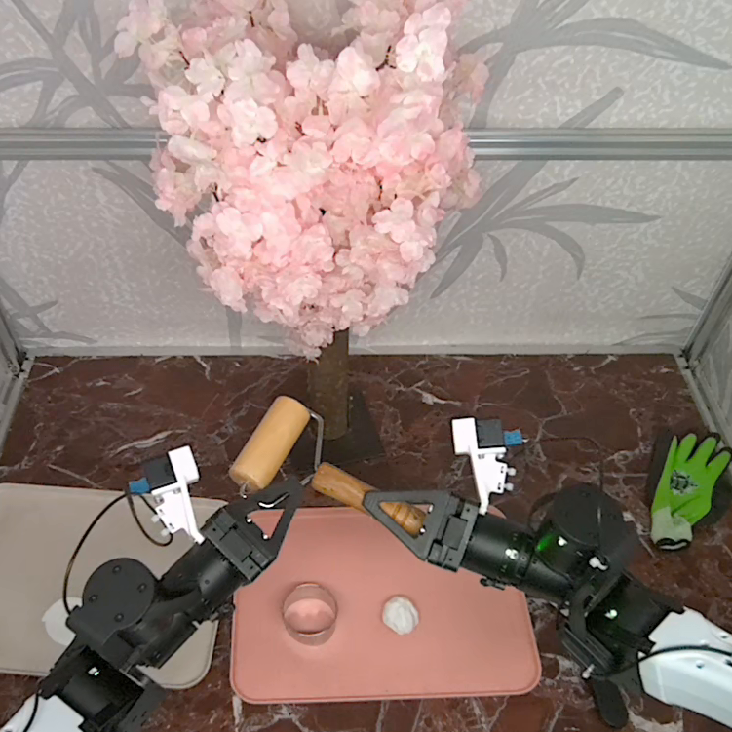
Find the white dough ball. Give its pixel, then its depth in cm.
(400, 615), 89.9 cm
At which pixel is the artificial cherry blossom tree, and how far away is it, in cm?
(310, 181), 64.2 cm
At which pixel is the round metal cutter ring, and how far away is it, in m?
(309, 608), 0.927 m
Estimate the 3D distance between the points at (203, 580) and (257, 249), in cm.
31.2
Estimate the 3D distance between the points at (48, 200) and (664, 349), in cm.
104.6
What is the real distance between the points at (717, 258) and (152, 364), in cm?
93.7
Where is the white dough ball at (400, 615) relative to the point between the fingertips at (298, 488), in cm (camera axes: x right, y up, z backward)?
12.0, -18.1, -21.1
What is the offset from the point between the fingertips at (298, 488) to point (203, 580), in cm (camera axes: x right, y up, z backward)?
-8.1, -7.3, 6.2
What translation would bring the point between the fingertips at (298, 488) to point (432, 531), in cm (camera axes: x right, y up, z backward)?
12.1, -3.3, 4.7
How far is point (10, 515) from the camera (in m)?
1.031
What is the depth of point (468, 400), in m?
1.167
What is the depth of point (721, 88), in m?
0.928
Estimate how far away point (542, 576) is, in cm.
62.4
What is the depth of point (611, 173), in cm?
102.9
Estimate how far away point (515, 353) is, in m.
1.242
